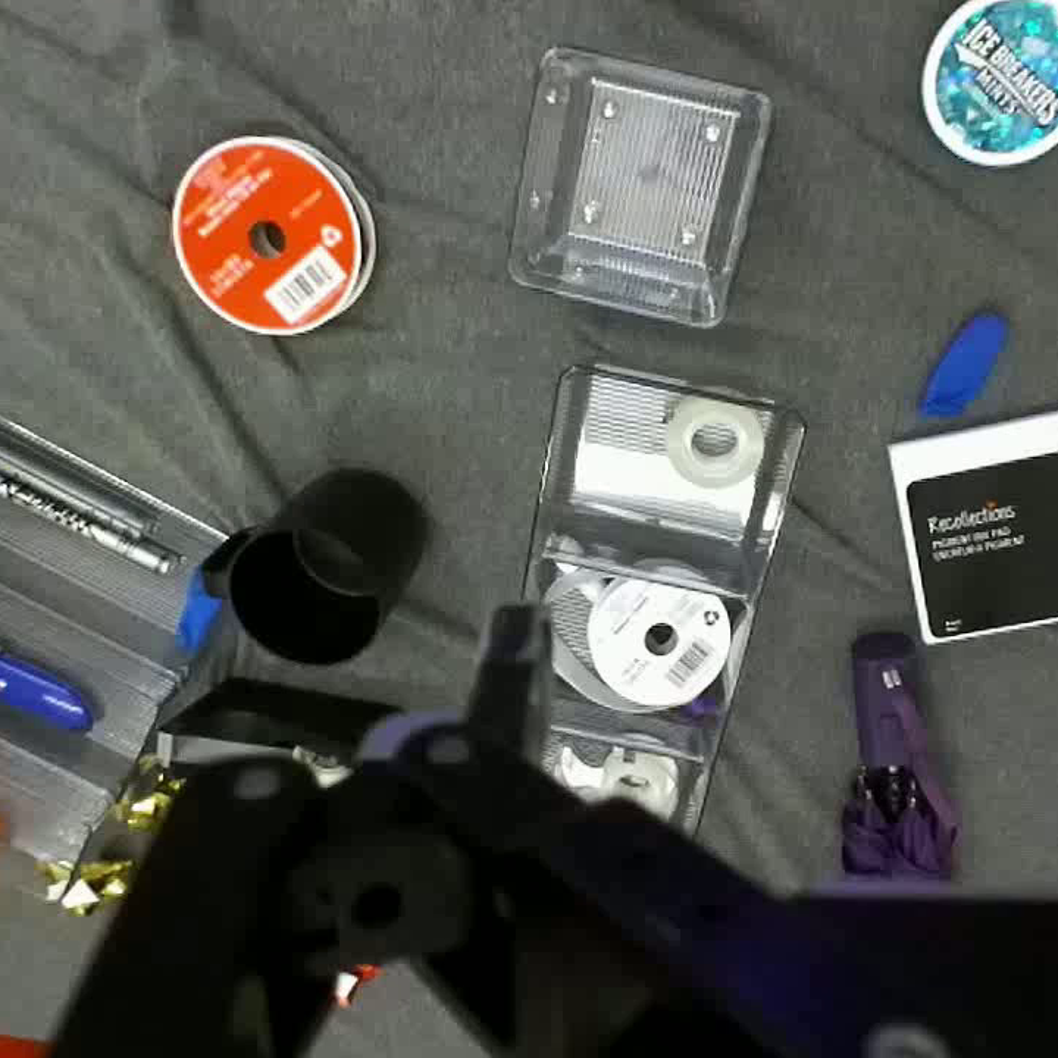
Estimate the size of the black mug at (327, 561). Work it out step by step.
Real span ≈ 11.6 cm
Edge pixels: (252, 637), (402, 488)
Apparent span = √((402 − 252)² + (637 − 488)²) = 211 px
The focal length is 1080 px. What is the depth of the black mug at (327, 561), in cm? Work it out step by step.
Distance from the camera = focal length × real span / apparent span = 1080 × 11.6 / 211 = 59.4 cm
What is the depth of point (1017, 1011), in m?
0.08
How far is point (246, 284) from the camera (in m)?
0.57
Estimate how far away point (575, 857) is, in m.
0.09
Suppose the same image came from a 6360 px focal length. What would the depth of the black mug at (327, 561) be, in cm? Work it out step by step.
Distance from the camera = focal length × real span / apparent span = 6360 × 11.6 / 211 = 349.6 cm
